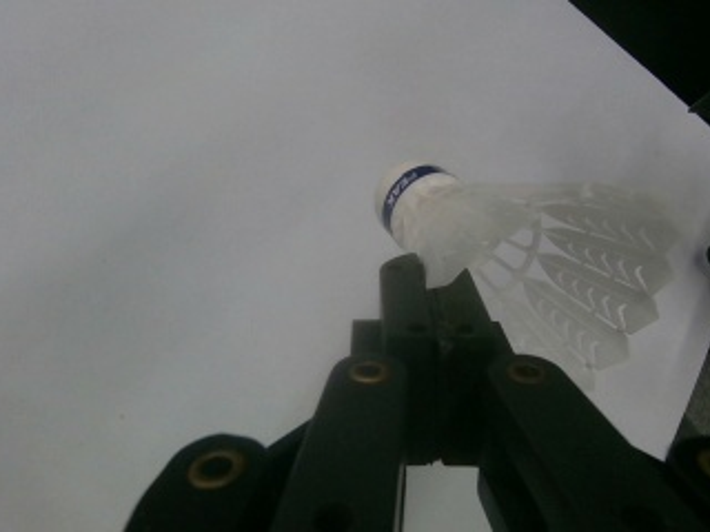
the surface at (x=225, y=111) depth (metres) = 0.294
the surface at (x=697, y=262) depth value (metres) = 0.363
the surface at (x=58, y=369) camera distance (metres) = 0.222
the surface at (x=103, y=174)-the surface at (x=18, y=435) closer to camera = surface at (x=18, y=435)
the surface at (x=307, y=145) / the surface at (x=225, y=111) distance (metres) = 0.053
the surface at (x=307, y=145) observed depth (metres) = 0.302
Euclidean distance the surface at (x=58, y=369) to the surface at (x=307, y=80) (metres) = 0.222
